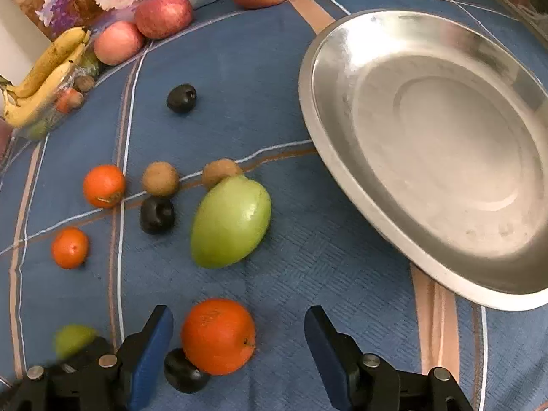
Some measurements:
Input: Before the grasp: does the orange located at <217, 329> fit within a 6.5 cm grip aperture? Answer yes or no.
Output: Yes
